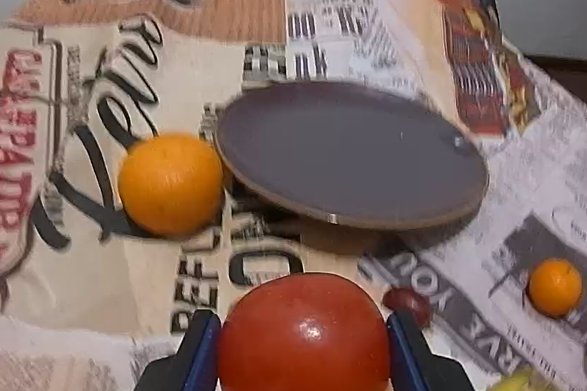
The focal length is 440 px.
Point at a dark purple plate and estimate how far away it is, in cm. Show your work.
Pixel: (350, 160)
Endpoints: (215, 123), (486, 188)
Size in the image = √((486 - 215)² + (188 - 123)²) = 279 px
Real size ≈ 19.1 cm
Depth = focal length · real size / size in the image = 440 · 19.1 / 279 = 30.1 cm
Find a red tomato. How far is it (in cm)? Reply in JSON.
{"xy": [303, 354], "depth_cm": 9.8}
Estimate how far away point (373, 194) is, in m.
0.283
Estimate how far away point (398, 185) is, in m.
0.297
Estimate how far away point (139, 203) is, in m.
0.231
